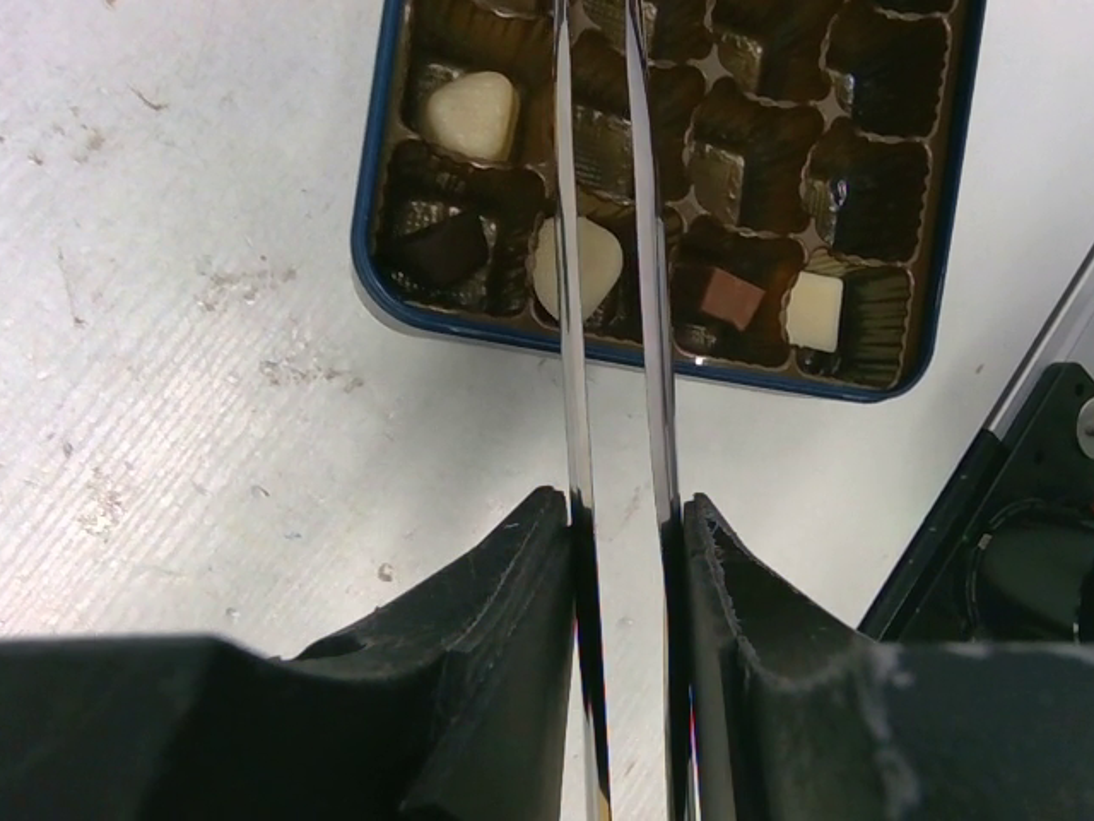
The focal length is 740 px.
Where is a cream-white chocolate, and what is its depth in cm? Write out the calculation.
Pixel: (470, 110)
Endpoints: (424, 105), (515, 120)
Apparent size = √((515 − 424)² + (120 − 105)²) = 92 px
True size ≈ 2.8 cm
Distance from the camera = focal length × true size / apparent size = 740 × 2.8 / 92 = 22.5 cm
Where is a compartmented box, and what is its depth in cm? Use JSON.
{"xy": [812, 89], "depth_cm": 24.6}
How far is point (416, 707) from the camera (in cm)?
5.2
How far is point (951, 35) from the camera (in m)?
0.254
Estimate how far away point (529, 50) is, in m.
0.224
